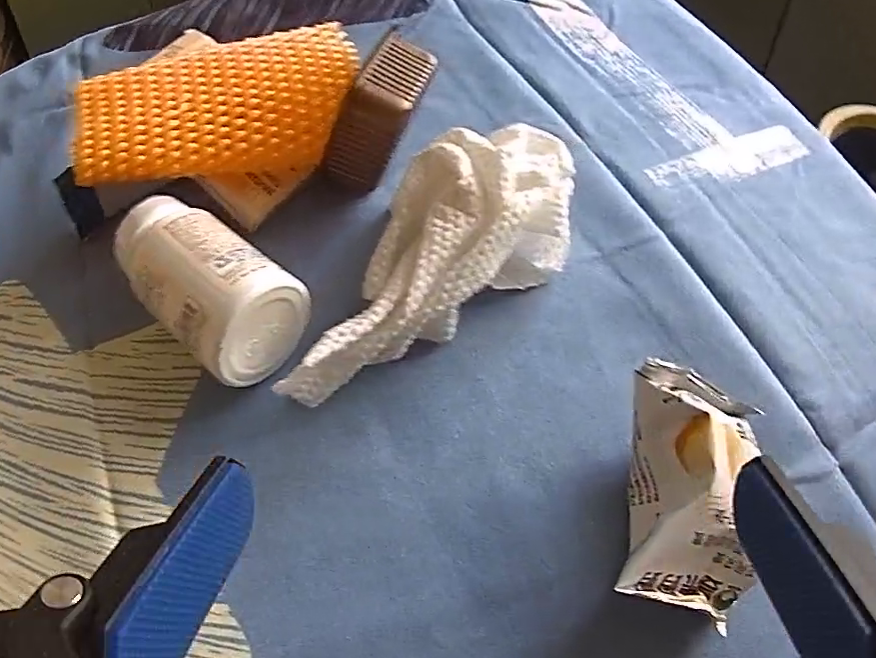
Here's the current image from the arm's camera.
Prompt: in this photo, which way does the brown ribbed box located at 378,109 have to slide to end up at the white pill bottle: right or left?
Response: Left.

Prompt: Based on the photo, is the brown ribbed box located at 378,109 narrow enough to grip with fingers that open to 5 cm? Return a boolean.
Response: True

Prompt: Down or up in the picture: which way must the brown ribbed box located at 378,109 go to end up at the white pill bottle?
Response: Down.

